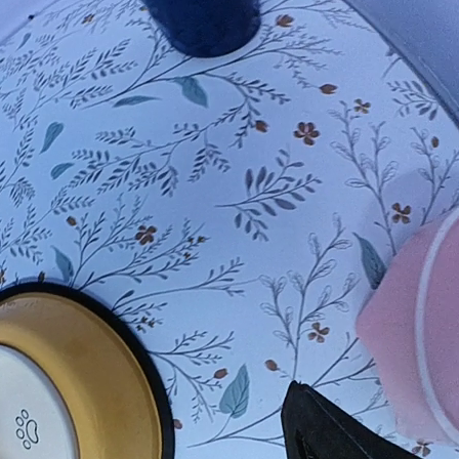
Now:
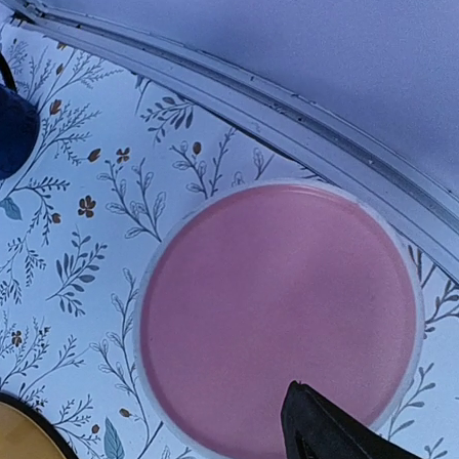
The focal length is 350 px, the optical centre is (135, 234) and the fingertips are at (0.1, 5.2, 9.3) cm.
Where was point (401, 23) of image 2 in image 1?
out of view
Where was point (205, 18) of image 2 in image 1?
out of view
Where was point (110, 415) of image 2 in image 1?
[250, 363]
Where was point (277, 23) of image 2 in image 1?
out of view
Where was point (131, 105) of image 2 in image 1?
[379, 67]
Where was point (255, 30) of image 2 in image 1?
out of view
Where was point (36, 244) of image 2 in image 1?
[222, 141]
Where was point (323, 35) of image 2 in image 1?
out of view
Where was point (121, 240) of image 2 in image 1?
[340, 184]
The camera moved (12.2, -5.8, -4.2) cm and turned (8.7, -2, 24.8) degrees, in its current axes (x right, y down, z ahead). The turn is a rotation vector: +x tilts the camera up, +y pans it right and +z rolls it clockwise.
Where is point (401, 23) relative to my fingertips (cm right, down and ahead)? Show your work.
Match in image 1: out of view, so can't triangulate
Depth ≈ 9.3 cm
Right of the camera ≈ 10.6 cm
Down from the camera ≈ -8.4 cm
Offset = (right, down, depth) − fingertips = (10.6, -8.4, 9.3) − (0.1, 5.2, 9.3) = (10.5, -13.6, 0.0) cm
If I closed now, would that point be between the fingertips? no
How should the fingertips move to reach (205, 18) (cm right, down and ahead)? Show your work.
Match in image 1: out of view, so can't triangulate
Depth ≈ 21.1 cm
Right of the camera ≈ 5.0 cm
Down from the camera ≈ -15.2 cm
Offset = (right, down, depth) − fingertips = (5.0, -15.2, 21.1) − (0.1, 5.2, 9.3) = (4.9, -20.4, 11.8) cm
If I closed now, would that point be between the fingertips? no
